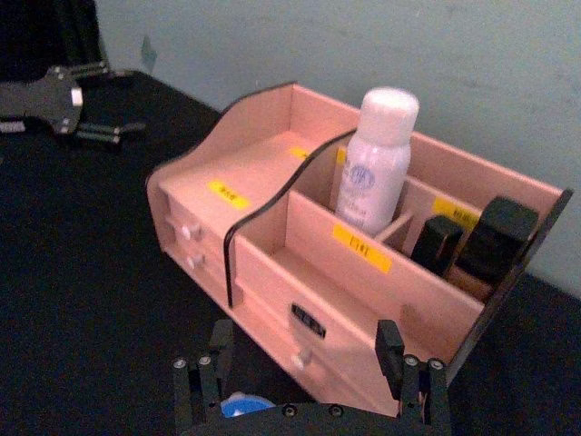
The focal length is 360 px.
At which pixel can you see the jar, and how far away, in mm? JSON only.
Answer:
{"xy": [237, 406], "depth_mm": 204}

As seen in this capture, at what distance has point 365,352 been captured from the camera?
20.6 cm

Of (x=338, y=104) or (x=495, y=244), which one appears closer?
(x=495, y=244)

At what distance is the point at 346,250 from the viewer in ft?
0.871

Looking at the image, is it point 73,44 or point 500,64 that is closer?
point 500,64

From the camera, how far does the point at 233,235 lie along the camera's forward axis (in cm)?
26.3

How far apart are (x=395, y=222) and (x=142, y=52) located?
0.724m

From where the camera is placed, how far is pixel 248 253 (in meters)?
0.259

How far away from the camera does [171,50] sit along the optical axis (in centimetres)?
68.5

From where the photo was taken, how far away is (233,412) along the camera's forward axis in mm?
202

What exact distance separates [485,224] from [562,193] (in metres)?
0.092

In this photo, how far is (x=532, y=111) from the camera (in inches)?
12.72

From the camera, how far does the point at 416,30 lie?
36.2 cm

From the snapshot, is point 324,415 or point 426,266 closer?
point 324,415

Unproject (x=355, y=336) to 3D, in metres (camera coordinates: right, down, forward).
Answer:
(0.039, 0.068, 0.206)

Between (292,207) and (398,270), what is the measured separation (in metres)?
0.098

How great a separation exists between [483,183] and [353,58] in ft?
0.752

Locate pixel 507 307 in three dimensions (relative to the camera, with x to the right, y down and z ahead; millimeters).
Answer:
(208, 85, 337)
